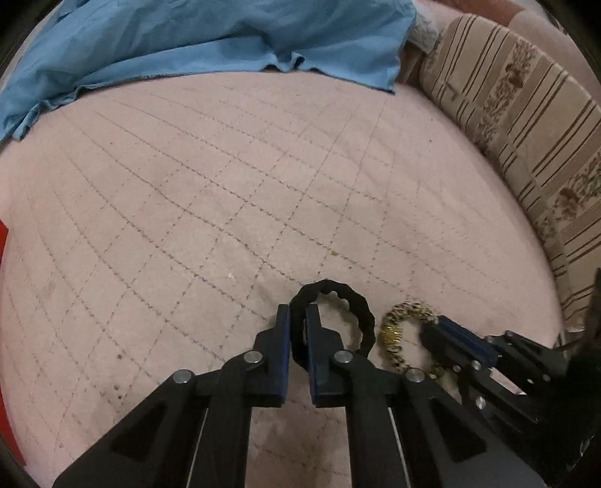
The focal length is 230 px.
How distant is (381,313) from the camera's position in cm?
14.3

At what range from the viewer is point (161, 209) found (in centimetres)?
14.3

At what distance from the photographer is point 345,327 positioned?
0.13 metres

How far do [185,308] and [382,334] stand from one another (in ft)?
0.39

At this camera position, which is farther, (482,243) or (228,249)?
(482,243)

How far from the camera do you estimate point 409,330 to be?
14.0cm

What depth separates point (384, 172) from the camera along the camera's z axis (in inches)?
8.44

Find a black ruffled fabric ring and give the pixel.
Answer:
(361, 312)

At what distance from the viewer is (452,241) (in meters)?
0.19

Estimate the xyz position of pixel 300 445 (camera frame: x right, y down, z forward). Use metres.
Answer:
(0.001, 0.104, 0.092)

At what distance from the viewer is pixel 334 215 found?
173mm

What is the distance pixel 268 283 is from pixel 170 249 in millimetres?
67

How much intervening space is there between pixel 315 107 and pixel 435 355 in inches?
11.44

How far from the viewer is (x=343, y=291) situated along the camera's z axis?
134 mm

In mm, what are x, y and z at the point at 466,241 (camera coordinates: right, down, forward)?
(178, -11, 198)

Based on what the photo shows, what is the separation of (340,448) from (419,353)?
3.24 inches

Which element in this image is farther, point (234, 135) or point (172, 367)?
point (234, 135)
